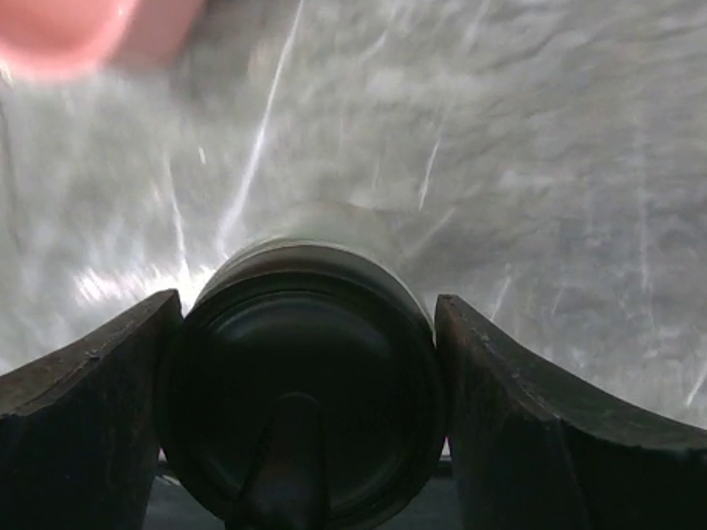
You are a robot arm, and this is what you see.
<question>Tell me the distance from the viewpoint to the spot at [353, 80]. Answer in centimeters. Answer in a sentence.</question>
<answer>In this image, the depth of the spot at [353, 80] is roughly 26.0 cm.</answer>
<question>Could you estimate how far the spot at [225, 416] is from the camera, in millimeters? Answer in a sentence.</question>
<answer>Relative to the camera, the spot at [225, 416] sits at a depth of 125 mm.</answer>
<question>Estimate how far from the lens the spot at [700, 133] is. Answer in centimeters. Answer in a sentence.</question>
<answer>The distance between the lens and the spot at [700, 133] is 26.1 cm.</answer>
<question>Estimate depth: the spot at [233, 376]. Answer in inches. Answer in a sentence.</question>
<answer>The depth of the spot at [233, 376] is 4.9 in.</answer>
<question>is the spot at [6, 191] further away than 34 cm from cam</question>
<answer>nope</answer>
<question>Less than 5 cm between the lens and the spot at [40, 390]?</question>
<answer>nope</answer>
